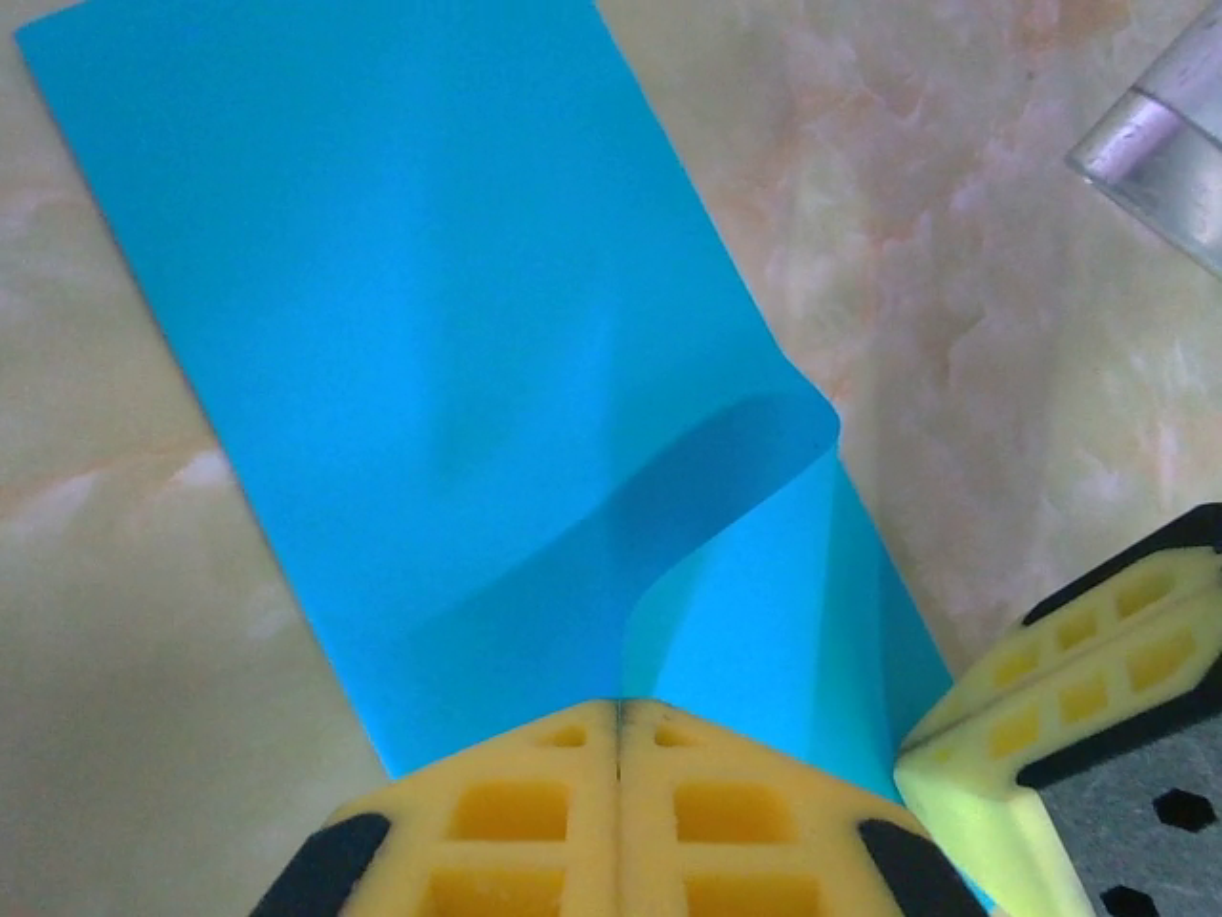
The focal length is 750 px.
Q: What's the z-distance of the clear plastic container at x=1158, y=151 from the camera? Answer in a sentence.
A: In this image, the depth of the clear plastic container at x=1158, y=151 is roughly 78 mm.
